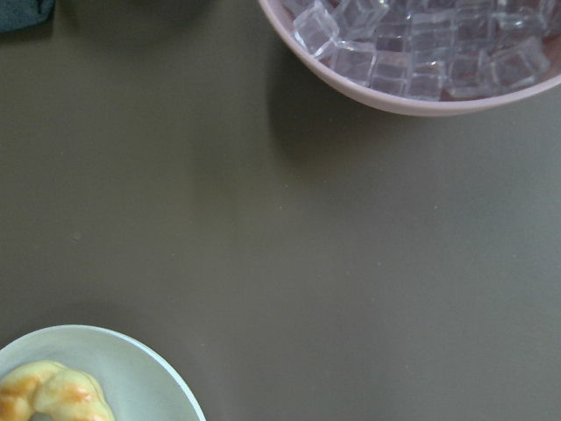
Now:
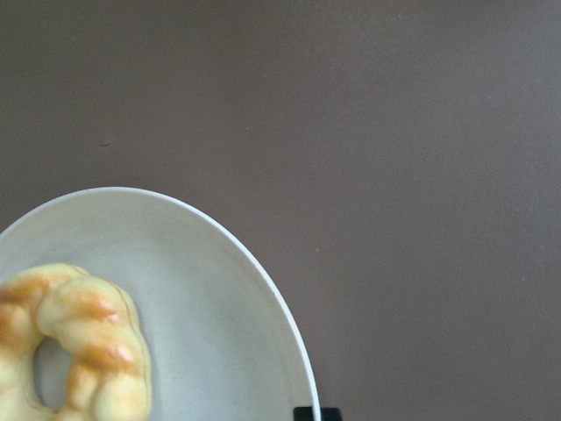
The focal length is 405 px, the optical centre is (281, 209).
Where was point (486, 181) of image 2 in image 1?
[309, 323]
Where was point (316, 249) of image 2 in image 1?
[206, 343]
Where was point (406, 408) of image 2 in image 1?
out of view
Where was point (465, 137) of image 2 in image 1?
[303, 294]
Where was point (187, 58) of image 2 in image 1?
[143, 196]
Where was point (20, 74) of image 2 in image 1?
[22, 173]
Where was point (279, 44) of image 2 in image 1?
[205, 204]
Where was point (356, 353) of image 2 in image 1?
[217, 410]
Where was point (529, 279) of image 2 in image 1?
[319, 385]
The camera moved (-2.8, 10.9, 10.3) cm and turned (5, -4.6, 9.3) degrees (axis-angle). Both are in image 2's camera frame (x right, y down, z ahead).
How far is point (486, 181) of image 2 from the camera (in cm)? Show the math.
In image 1: (309, 323)
Lens distortion: small
Corrected for the turn = (309, 323) rotated by (-5, 4.6, -9.3) degrees = (365, 355)
Disparity in y = 355 - 181 = 174 px
Pixels from centre = 355 - 209 = 146 px
Depth = (focal length * move down - pixels from centre * move ahead) / disparity = (405 * 10.9 - 146 * 10.3) / 174 = (4414.5 - 1503.8) / 174 = 2910.7 / 174 = 16.7 cm
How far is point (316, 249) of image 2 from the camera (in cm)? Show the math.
In image 1: (206, 343)
Lens distortion: small
Corrected for the turn = (206, 343) rotated by (-5, 4.6, -9.3) degrees = (263, 390)
Disparity in y = 390 - 249 = 141 px
Pixels from centre = 390 - 209 = 181 px
Depth = (focal length * move down - pixels from centre * move ahead) / disparity = (405 * 10.9 - 181 * 10.3) / 141 = (4414.5 - 1864.3) / 141 = 2550.2 / 141 = 18.1 cm
